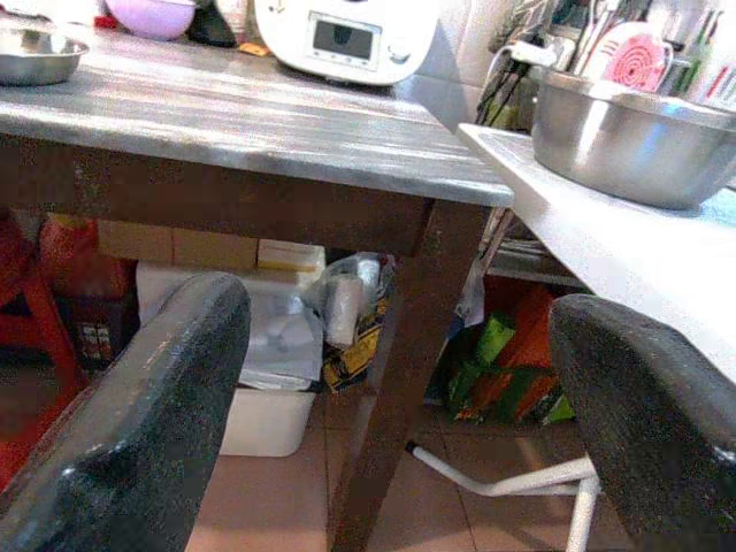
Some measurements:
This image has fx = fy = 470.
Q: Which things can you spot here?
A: Table, metal bowls, purple bowl, white appliance, white counter, boxes, bags, white tub, white metal legs
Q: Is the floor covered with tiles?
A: Yes, reddish-brown tiles.
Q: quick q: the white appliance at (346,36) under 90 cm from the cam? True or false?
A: true
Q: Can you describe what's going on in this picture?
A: This looks like a cluttered kitchen, with a grey streaked tabletop on dark brown legs beside a white counter. Bowls and a white appliance sit on top, while boxes, bags and a white tub are stored underneath. Two dark gripper fingers reach in from the bottom of the view.
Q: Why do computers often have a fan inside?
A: The fan moves air over the hot parts to keep them from overheating.
